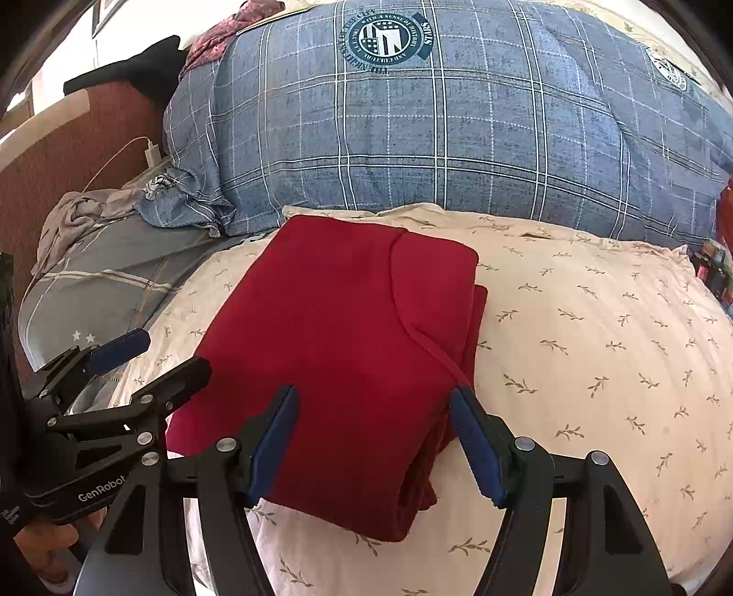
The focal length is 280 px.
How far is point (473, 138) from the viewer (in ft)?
1.099

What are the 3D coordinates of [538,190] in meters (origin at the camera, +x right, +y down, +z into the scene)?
(0.250, -0.184, 0.339)

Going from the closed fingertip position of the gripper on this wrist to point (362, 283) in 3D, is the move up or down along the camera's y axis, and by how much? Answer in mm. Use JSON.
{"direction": "up", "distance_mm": 57}

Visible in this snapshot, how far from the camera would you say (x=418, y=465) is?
117 millimetres

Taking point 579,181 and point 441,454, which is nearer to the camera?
point 441,454

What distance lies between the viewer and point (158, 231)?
1.272ft

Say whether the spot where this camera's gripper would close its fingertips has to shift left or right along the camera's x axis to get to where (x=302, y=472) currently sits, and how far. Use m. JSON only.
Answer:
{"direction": "left", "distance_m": 0.034}

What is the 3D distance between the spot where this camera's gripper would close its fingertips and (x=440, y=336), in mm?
51

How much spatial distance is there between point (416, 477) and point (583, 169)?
1.496 feet

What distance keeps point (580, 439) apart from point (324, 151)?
0.485 meters

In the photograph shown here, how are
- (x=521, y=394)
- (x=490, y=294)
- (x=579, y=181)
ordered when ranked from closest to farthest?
(x=521, y=394)
(x=490, y=294)
(x=579, y=181)

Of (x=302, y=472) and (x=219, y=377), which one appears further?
(x=219, y=377)

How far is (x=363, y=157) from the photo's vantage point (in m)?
0.385

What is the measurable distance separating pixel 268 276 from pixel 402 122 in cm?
32.3

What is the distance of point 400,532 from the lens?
100mm

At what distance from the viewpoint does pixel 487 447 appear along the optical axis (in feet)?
0.245

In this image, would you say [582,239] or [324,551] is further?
[582,239]

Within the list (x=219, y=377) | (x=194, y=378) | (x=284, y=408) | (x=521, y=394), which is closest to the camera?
(x=284, y=408)

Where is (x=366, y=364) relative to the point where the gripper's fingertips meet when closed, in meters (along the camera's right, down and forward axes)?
(-0.004, -0.009, 0.017)

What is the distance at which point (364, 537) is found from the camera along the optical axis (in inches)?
5.24

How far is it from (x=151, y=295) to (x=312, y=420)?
1.287ft

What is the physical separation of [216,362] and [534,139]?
469mm

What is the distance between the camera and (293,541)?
13.2 centimetres

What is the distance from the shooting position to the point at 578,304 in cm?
22.8

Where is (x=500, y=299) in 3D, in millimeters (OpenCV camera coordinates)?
(125, -13, 254)

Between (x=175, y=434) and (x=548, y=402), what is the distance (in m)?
0.260

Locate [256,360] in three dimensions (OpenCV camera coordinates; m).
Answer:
(-0.069, 0.028, 0.156)
